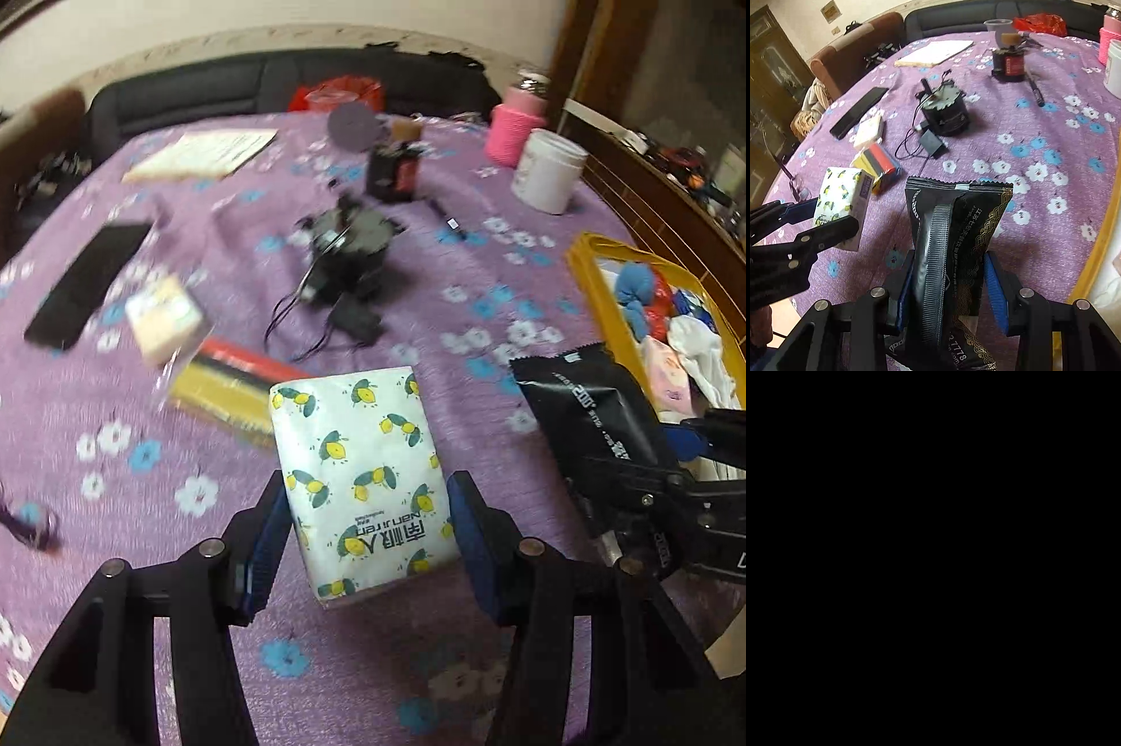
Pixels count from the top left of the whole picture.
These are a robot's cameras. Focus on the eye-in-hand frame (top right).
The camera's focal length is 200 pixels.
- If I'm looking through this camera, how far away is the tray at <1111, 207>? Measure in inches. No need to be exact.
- About 5 inches
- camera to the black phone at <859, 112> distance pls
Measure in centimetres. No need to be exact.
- About 40 centimetres
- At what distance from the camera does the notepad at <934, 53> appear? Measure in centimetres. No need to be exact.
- About 49 centimetres
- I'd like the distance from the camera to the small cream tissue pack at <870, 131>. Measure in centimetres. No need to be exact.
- About 32 centimetres
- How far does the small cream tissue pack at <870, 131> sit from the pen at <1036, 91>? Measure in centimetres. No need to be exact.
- About 28 centimetres
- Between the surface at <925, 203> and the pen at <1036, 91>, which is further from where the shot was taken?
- The pen at <1036, 91>
